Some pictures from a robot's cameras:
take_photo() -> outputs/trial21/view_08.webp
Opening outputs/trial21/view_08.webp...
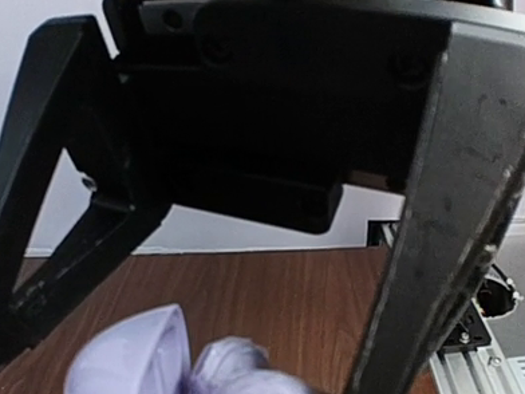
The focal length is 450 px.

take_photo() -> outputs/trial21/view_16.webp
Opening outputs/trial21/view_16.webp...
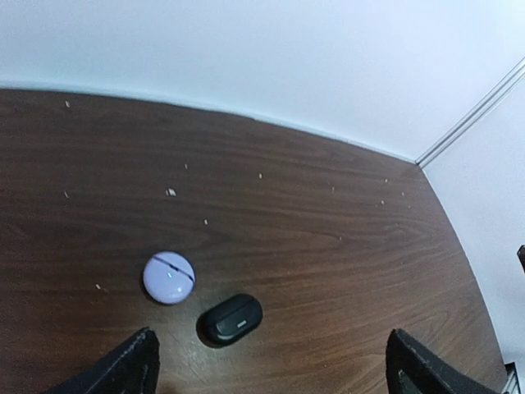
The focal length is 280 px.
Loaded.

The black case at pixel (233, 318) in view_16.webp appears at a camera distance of 0.247 m.
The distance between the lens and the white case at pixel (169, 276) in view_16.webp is 0.242 m.
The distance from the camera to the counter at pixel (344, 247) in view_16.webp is 0.409 m.
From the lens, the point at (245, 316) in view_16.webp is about 0.254 m away.
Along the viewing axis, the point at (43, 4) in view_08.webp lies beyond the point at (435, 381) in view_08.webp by 0.200 m.
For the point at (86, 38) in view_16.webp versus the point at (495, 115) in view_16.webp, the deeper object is the point at (495, 115) in view_16.webp.
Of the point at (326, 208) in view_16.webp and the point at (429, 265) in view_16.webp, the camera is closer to the point at (326, 208) in view_16.webp.
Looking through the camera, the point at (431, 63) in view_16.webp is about 0.479 m away.
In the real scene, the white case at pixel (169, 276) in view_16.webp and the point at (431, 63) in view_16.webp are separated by 0.630 m, point to point.
